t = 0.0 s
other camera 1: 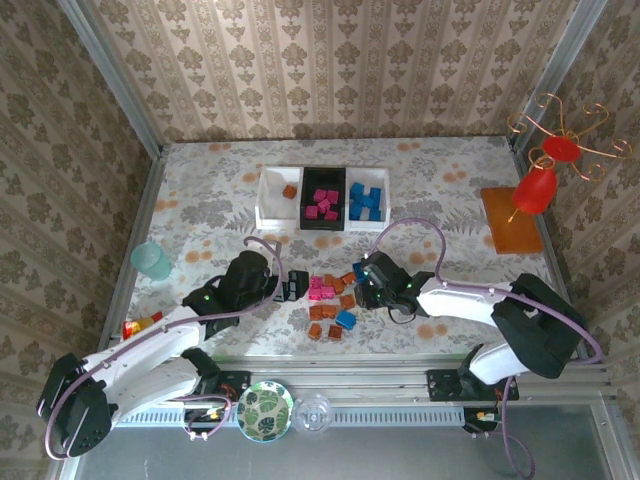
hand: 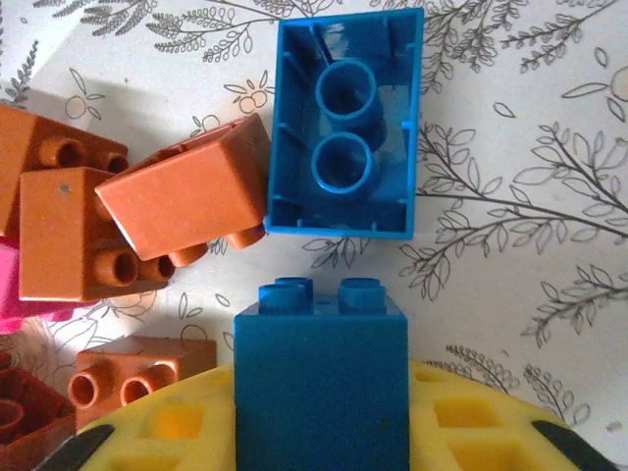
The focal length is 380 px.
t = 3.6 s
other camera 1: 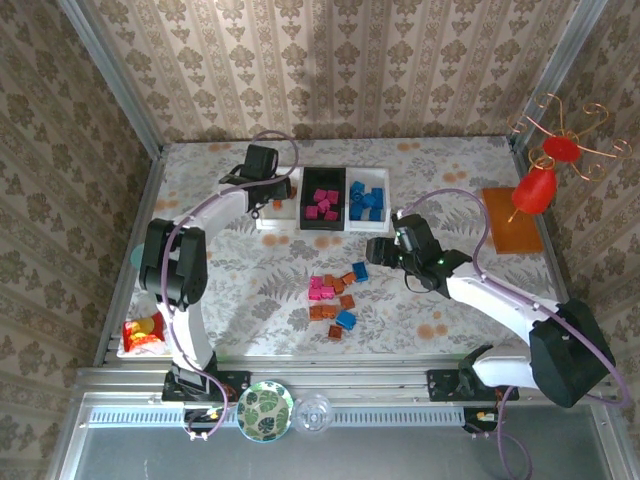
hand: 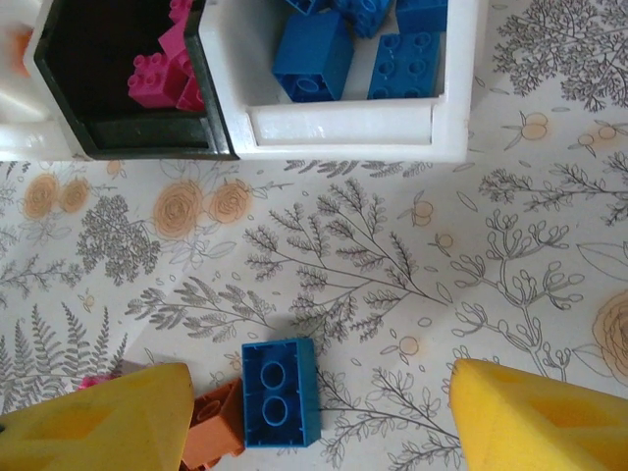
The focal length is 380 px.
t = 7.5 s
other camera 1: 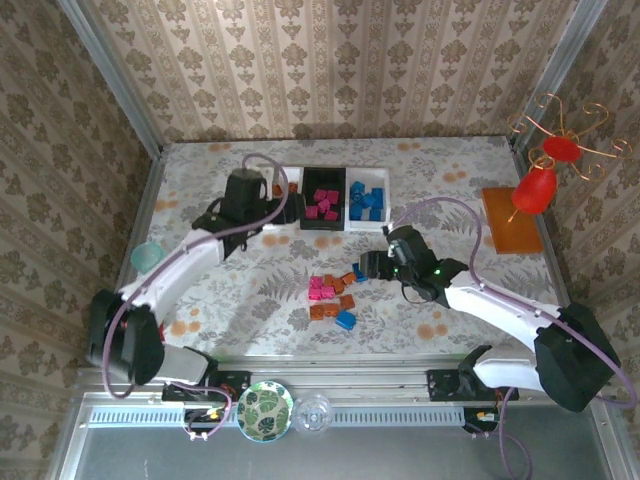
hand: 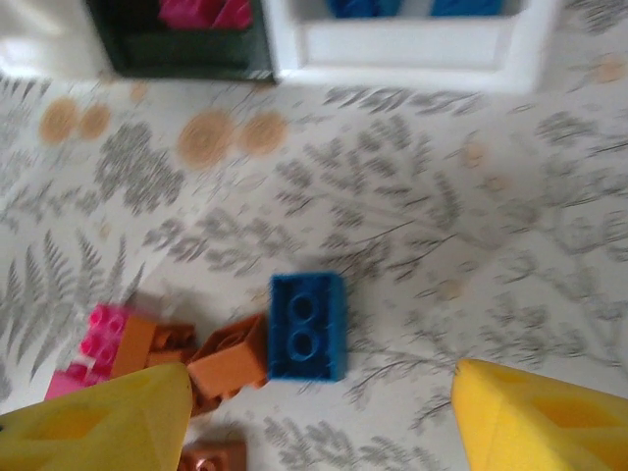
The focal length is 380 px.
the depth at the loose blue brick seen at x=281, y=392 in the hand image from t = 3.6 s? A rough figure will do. 183 mm
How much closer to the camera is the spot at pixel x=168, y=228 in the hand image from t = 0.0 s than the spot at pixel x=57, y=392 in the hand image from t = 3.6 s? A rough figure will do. 176 mm
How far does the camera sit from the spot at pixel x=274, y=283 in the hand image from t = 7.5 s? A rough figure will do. 182 mm
